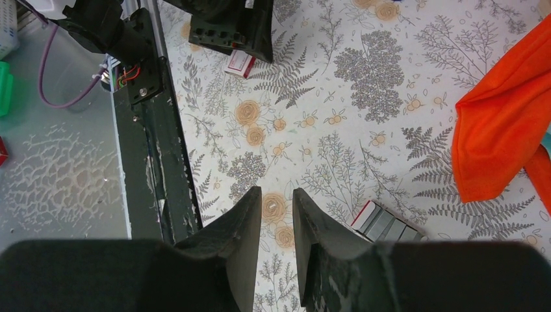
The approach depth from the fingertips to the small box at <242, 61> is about 31.3 centimeters.
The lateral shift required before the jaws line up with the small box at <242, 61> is 5.6 centimeters left.
